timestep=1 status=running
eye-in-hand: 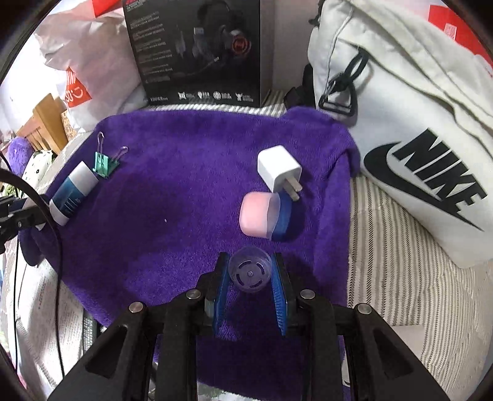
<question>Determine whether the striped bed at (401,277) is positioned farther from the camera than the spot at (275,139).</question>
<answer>No</answer>
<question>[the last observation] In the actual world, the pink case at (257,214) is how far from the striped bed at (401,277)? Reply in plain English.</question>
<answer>Close to 0.137 metres.</answer>
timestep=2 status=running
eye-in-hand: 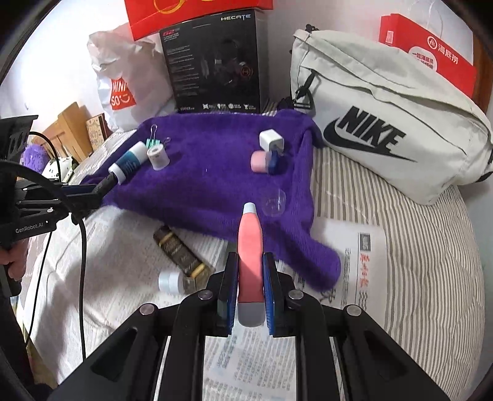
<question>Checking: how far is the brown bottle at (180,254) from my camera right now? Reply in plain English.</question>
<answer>Looks like 0.180 metres.</answer>
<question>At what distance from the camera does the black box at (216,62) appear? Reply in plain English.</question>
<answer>About 0.288 metres.</answer>
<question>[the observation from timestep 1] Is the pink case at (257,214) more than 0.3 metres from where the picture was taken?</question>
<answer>No</answer>
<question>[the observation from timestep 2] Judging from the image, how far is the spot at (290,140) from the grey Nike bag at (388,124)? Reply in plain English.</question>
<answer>Straight line: 0.151 metres.</answer>
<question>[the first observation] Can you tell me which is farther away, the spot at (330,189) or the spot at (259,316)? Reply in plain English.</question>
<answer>The spot at (330,189) lies farther out.</answer>
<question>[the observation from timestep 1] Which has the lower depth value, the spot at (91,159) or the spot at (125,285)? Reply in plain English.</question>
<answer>The spot at (125,285) is nearer the lens.</answer>
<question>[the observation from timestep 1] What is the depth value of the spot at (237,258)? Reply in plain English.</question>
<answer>Its depth is about 0.116 metres.</answer>
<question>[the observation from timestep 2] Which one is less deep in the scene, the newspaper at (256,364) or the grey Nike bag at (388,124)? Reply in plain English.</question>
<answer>That would be the newspaper.</answer>
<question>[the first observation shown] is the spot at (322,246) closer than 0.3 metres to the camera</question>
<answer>Yes</answer>
